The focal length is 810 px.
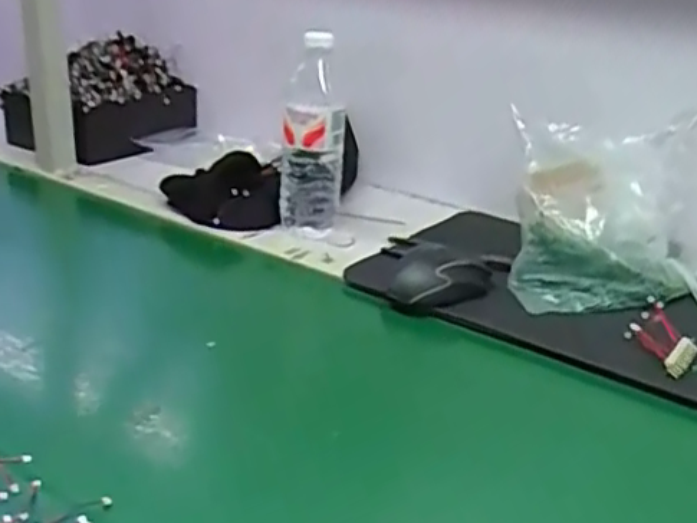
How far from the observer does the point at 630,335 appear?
75.3 centimetres

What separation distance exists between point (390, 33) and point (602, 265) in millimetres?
492

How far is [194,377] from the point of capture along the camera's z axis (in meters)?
1.245

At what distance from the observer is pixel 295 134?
36.41 inches

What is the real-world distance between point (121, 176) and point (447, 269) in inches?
21.29

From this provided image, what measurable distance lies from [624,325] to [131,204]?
583mm

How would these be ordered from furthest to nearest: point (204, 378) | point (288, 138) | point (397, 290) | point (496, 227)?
point (204, 378), point (496, 227), point (288, 138), point (397, 290)

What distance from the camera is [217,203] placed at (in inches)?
37.72

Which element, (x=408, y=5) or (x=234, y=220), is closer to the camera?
(x=234, y=220)

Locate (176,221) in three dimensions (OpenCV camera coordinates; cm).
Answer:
(-20.5, -4.7, 95.3)

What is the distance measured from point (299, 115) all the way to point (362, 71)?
0.835 feet

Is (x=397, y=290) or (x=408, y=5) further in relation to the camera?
(x=408, y=5)

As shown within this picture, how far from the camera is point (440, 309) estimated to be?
77.7cm

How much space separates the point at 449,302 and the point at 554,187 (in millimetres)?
191

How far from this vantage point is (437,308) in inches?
30.51

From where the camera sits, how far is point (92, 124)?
116.9cm

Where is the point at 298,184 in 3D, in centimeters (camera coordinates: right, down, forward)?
(-5.8, -8.8, 92.5)

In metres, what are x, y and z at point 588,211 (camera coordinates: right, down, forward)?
(0.246, -0.051, 0.838)

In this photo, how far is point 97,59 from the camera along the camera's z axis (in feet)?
3.808

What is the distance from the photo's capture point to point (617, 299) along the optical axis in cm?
81.8

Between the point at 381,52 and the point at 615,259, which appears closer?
the point at 615,259

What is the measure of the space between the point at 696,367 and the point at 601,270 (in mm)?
155

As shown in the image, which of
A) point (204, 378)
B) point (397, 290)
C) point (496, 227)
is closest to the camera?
point (397, 290)
